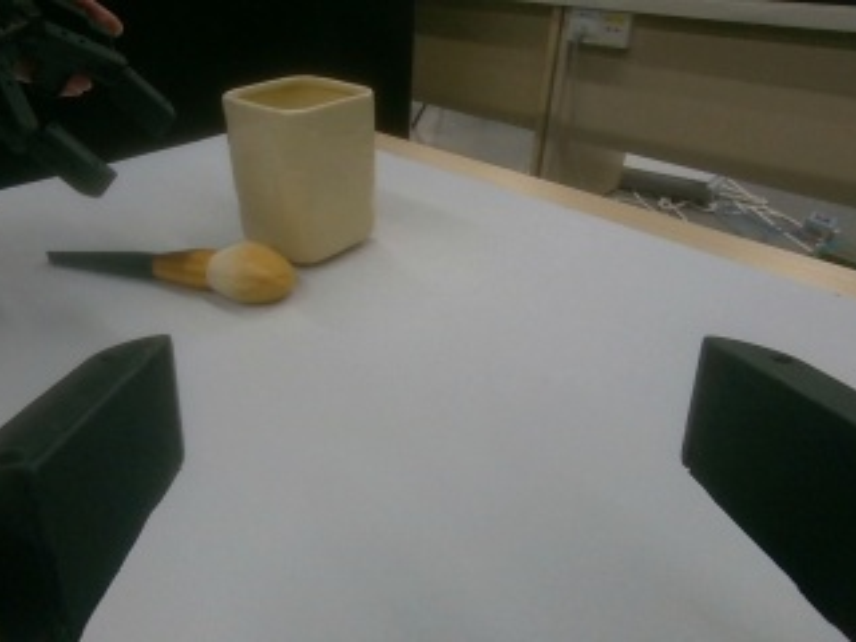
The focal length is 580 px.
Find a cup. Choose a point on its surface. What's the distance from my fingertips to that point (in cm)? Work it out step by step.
Where the fingertips would meet: pixel (422, 354), depth ≈ 11.2 cm
Cup: pixel (300, 116), depth ≈ 35.1 cm
Forward = object depth − fingertip depth = 35.1 − 11.2 = 23.9 cm
Right of the fingertips ≈ -5.4 cm
Down from the fingertips ≈ -13.0 cm
Straight-line distance = √(forward² + right² + down²) = √(23.9² + (-5.4)² + (-13.0)²) = 27.7 cm
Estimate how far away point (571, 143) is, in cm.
174.8
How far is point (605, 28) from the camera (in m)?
1.499
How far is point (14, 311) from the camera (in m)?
0.367
